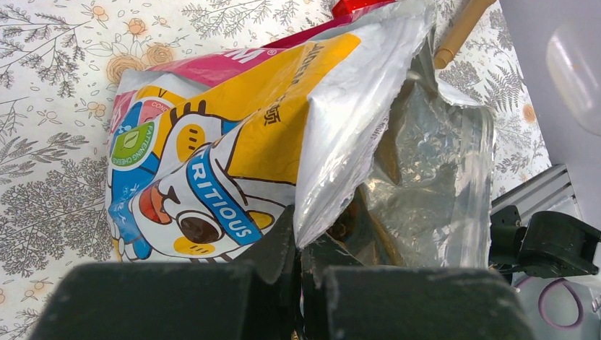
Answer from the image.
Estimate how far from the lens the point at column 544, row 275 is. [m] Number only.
0.431
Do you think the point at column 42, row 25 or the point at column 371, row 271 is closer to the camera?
point at column 371, row 271
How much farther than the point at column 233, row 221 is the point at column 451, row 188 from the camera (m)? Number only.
0.060
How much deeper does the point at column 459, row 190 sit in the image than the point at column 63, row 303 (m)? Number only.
0.182
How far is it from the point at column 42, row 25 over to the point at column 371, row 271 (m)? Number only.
0.425
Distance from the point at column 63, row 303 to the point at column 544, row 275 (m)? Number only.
0.562
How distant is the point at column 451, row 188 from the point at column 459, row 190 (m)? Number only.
0.005
